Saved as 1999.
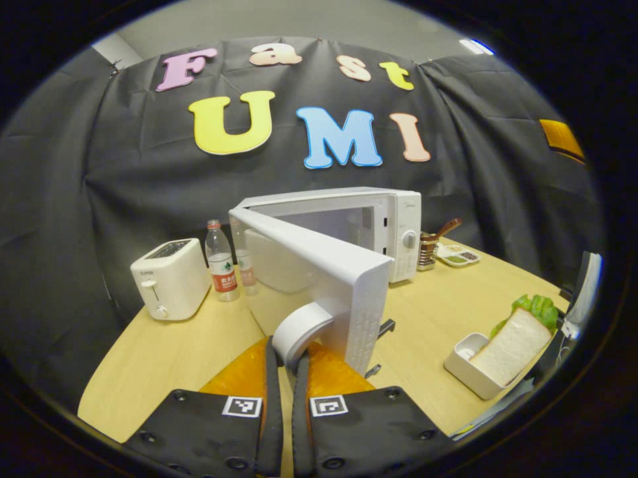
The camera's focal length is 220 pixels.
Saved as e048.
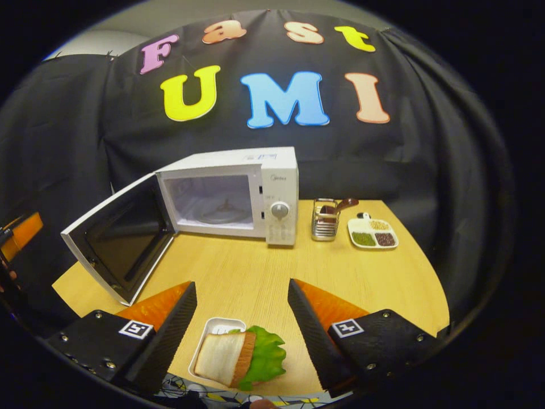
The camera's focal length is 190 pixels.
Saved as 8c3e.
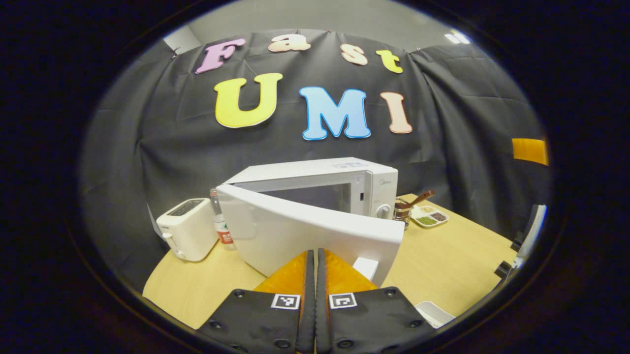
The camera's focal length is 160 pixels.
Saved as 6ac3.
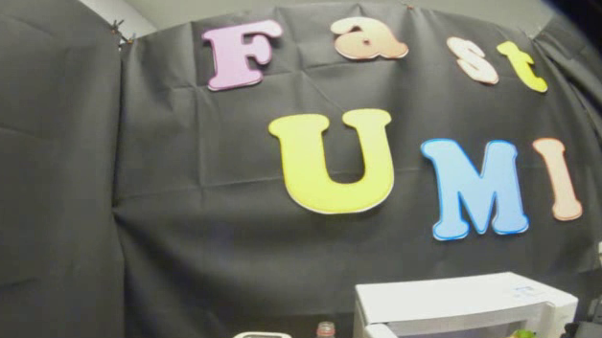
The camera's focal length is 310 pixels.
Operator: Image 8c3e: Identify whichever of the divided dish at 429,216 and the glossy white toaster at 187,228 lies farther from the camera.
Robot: the divided dish
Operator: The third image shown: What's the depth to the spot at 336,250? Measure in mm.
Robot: about 141 mm
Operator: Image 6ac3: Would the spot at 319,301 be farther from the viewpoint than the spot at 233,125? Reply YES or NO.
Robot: NO
